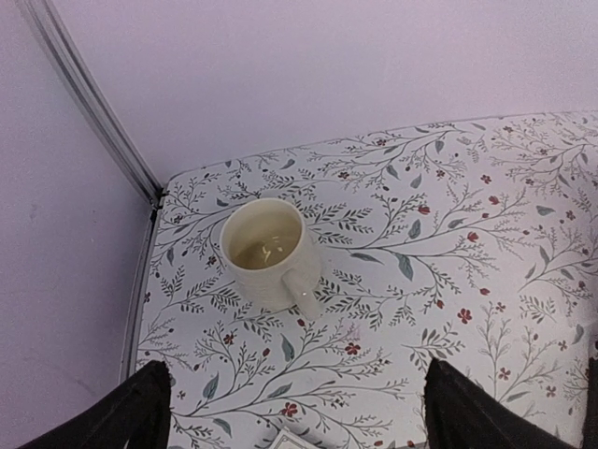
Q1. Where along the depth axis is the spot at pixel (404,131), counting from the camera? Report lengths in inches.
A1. Depth: 19.4 in.

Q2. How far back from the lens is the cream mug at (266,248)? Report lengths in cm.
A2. Estimated at 38.3 cm.

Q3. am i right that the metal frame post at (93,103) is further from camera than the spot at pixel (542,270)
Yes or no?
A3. Yes.

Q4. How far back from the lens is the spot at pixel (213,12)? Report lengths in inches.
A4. About 13.2 in.

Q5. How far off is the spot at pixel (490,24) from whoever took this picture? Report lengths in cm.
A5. Roughly 34.9 cm.

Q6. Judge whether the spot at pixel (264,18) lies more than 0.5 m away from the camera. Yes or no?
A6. No.

